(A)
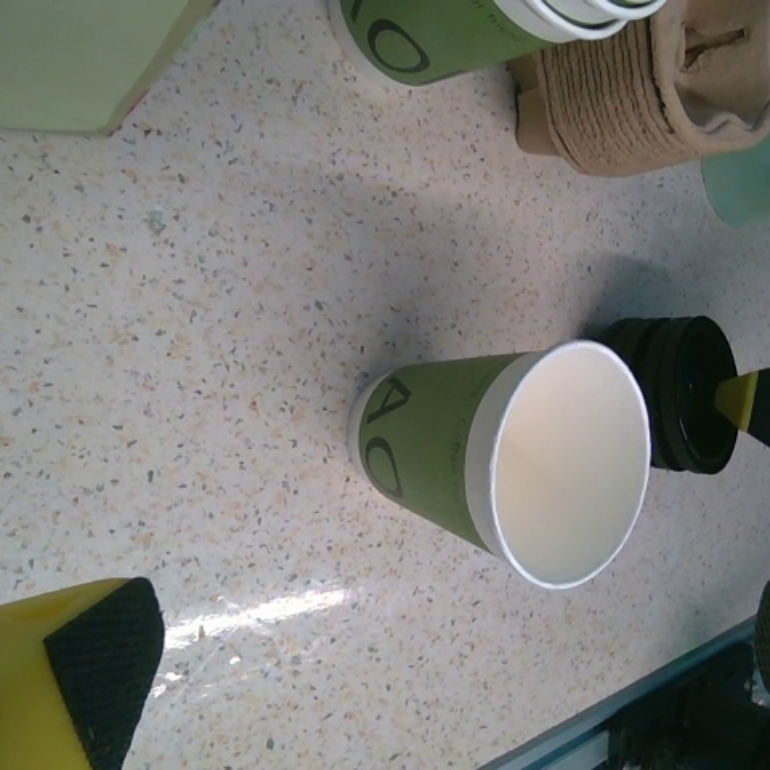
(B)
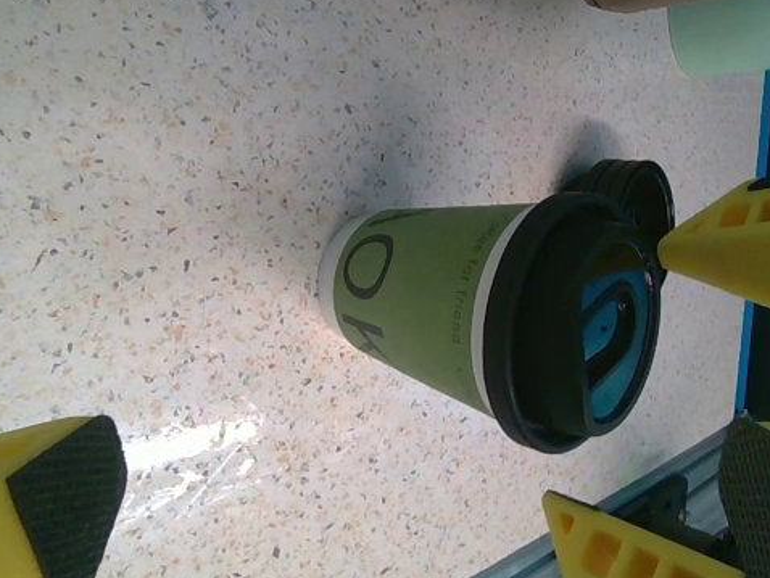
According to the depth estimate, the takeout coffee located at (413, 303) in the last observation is 0.221m from the camera.
